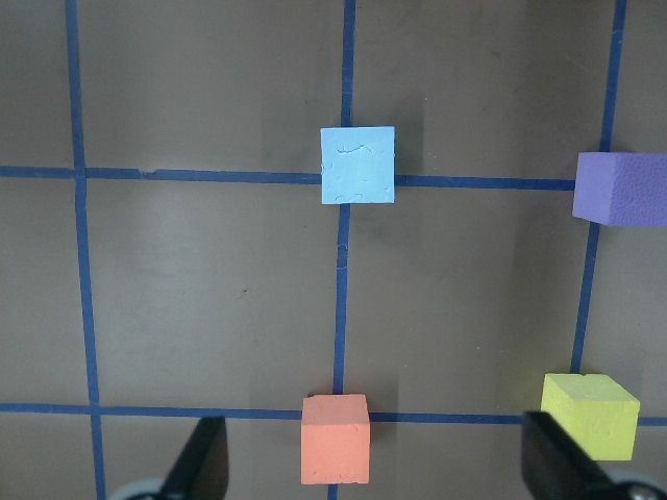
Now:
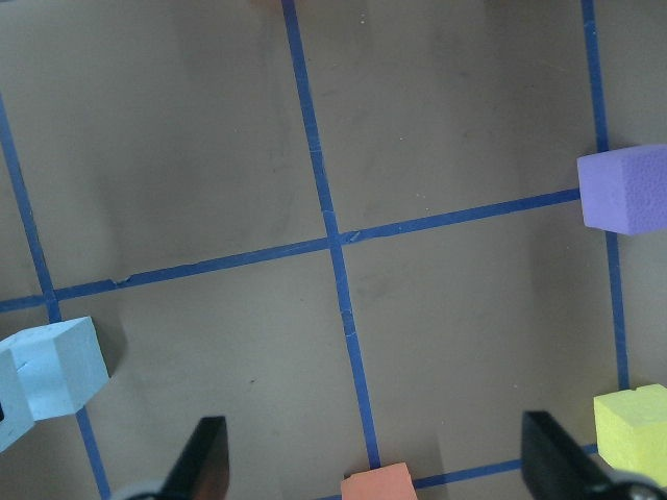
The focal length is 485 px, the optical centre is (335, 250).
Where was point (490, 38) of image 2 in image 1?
[526, 25]
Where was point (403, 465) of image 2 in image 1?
[363, 396]
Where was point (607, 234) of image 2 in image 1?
[590, 226]
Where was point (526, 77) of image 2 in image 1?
[551, 68]
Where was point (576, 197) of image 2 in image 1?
[571, 188]
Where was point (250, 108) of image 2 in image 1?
[297, 41]
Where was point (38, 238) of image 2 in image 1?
[81, 116]
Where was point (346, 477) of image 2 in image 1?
[309, 396]
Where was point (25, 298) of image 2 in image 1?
[57, 169]
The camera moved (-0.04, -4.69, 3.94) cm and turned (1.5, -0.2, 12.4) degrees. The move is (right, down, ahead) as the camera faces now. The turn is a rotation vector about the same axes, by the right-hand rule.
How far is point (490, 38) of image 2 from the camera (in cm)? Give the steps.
Match in image 1: (526, 25)
Lens distortion: small
With the camera's turn undone = (526, 25) rotated by (-1.5, 0.2, -12.4) degrees = (475, 5)
Shift in y = 5 - 38 = -33 px
Pixels from centre = 5 - 250 = -245 px
Depth = (focal length · move down - pixels from centre · move ahead) / shift = (485 · (-4.69) - (-245) · 3.94) / (-33) = (-2274.65 - (-965.3)) / (-33) = -1309.35 / (-33) = 39.7 cm
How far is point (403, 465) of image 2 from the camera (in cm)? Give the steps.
Match in image 1: (363, 396)
Lens distortion: small
With the camera's turn undone = (363, 396) rotated by (-1.5, 0.2, -12.4) degrees = (397, 400)
Shift in y = 400 - 465 = -65 px
Pixels from centre = 400 - 250 = 150 px
Depth = (focal length · move down - pixels from centre · move ahead) / shift = (485 · (-4.69) - 150 · 3.94) / (-65) = (-2274.65 - 591) / (-65) = -2865.65 / (-65) = 44.1 cm
